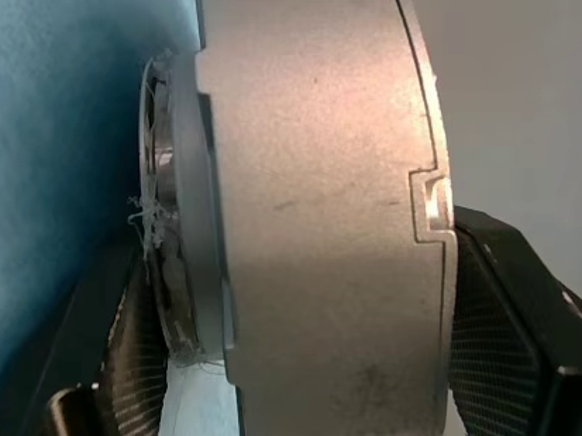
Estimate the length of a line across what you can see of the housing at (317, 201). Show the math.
True span: about 4.3 cm
Opposite edges: (143, 219), (450, 188)
Span in the image = sqrt((450 - 143)^2 + (219 - 188)^2) = 309 px
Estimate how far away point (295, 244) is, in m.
0.069
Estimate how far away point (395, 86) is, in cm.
7.3
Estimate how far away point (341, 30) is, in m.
0.077
